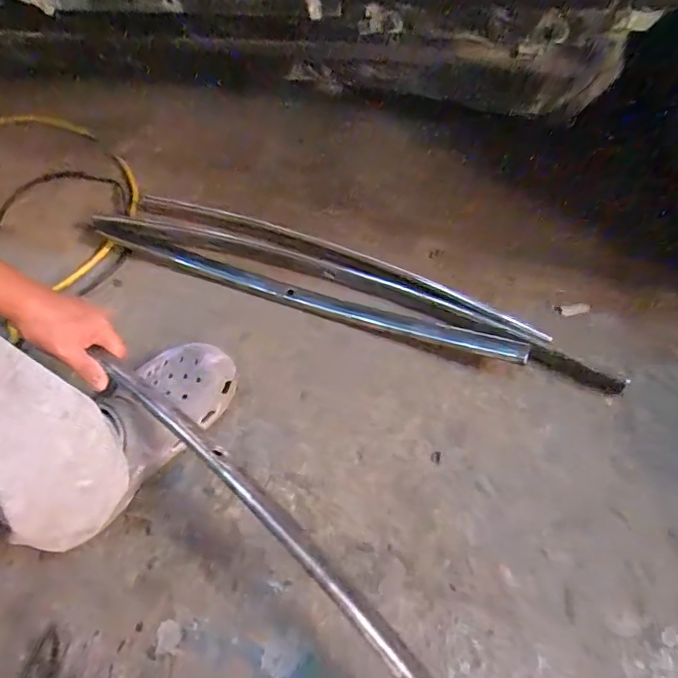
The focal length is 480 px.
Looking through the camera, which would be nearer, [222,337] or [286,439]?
[286,439]

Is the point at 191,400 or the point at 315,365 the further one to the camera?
the point at 315,365

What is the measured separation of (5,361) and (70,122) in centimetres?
72.4

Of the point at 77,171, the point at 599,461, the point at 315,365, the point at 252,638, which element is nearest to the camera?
the point at 252,638

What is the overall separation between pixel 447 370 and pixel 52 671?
553 millimetres

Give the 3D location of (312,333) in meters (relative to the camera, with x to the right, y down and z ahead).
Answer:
(-0.038, -0.008, 0.694)

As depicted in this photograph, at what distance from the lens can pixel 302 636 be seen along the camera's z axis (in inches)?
19.86

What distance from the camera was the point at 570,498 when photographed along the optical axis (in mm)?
566

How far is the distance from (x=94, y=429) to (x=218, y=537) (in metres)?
0.200

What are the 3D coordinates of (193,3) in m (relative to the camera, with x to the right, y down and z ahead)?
(-0.165, -0.380, 0.541)

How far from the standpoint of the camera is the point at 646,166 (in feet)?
1.734

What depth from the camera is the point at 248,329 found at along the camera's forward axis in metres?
0.711

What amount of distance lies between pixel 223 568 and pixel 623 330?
57.8 centimetres

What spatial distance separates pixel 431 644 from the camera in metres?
0.490

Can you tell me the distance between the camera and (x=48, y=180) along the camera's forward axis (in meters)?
0.914

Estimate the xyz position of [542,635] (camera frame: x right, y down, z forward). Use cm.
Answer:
(20.6, 30.0, 49.9)

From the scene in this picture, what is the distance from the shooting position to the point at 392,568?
0.534 m

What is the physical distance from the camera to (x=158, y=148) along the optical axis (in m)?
0.885

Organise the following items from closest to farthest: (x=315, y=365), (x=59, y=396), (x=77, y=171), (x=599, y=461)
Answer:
(x=59, y=396), (x=599, y=461), (x=315, y=365), (x=77, y=171)

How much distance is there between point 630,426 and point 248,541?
0.472m

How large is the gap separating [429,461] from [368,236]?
38.4cm

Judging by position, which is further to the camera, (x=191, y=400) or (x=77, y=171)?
(x=77, y=171)

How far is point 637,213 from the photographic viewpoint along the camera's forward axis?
57.9 centimetres
